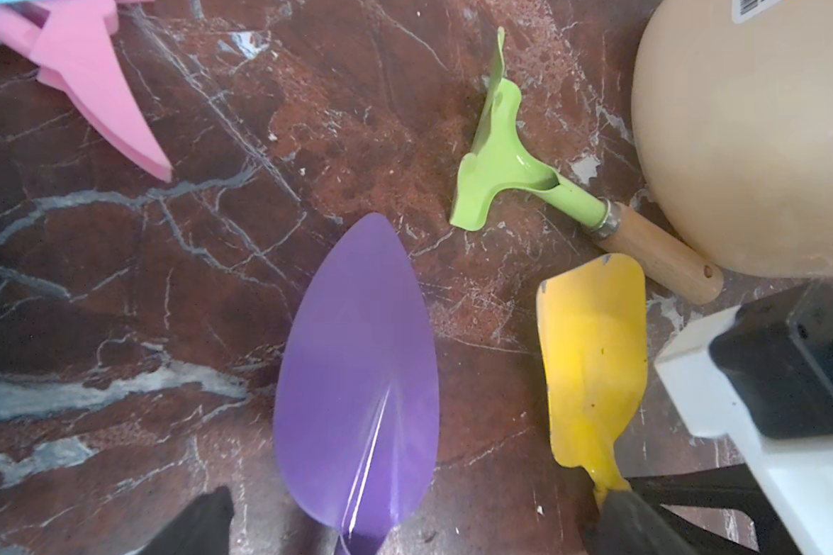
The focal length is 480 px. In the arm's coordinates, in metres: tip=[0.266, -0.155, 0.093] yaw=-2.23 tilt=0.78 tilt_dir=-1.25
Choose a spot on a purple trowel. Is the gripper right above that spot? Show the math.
Purple trowel: at (356, 368)
Spot straight below the gripper: (324, 453)
Offset right in the picture ≈ 0.012 m
Offset up in the picture ≈ 0.022 m
Picture right, in the arm's axes = (cos(yaw), sin(yaw)) = (cos(-2.23), sin(-2.23)) = (-0.612, -0.790)
Picture up, in the arm's axes = (-sin(yaw), cos(yaw)) = (0.790, -0.612)
Move = offset right * picture right + offset up * picture up = 0.012 * (-0.612, -0.790) + 0.022 * (0.790, -0.612) = (0.010, -0.023) m
New position = tip + move = (0.266, -0.155) + (0.010, -0.023) = (0.276, -0.178) m
Length of the move = sqrt(0.010^2 + (-0.023)^2) = 0.025 m
Lined up (within 0.02 m)? 0.025 >= 0.02, so no
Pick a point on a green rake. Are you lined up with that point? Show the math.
Green rake: at (509, 162)
Spot straight below the gripper: (324, 453)
Offset right in the picture ≈ 0.089 m
Offset up in the picture ≈ 0.103 m
Picture right, in the arm's axes = (cos(yaw), sin(yaw)) = (cos(-2.23), sin(-2.23)) = (-0.612, -0.790)
Picture up, in the arm's axes = (-sin(yaw), cos(yaw)) = (0.790, -0.612)
Move = offset right * picture right + offset up * picture up = 0.089 * (-0.612, -0.790) + 0.103 * (0.790, -0.612) = (0.027, -0.133) m
New position = tip + move = (0.266, -0.155) + (0.027, -0.133) = (0.293, -0.288) m
Length of the move = sqrt(0.027^2 + (-0.133)^2) = 0.136 m
Lined up (within 0.02 m)? 0.136 >= 0.02, so no
